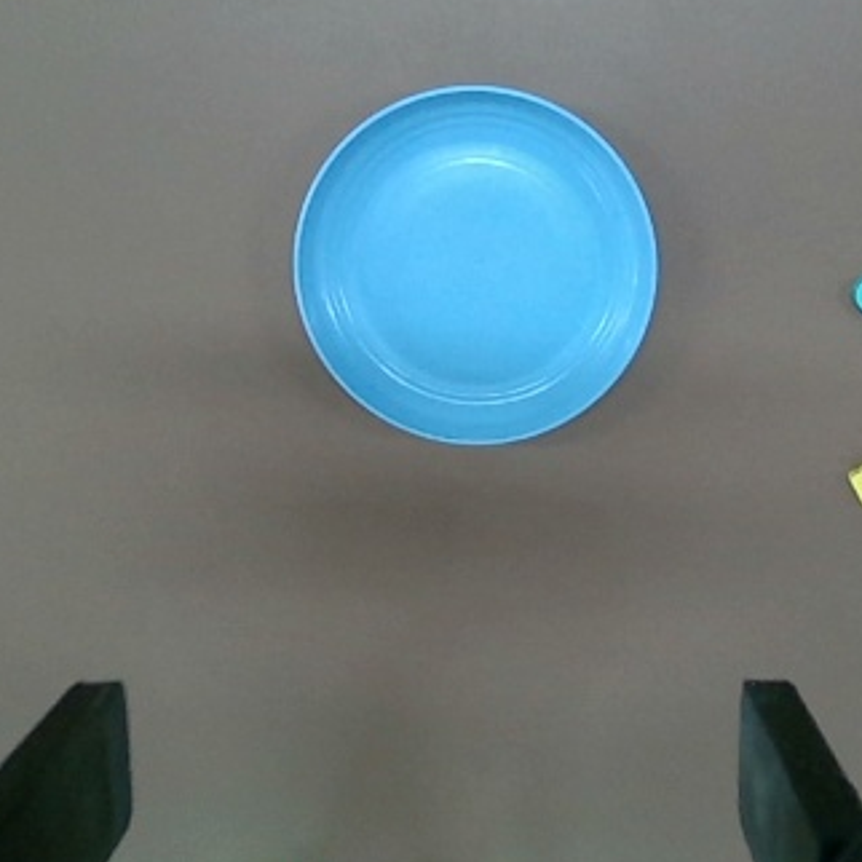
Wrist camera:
(1) you're the gripper. is the blue plate at 475,263 less than 20cm from your fingertips?
[1] No
[2] Yes
Solution: [1]
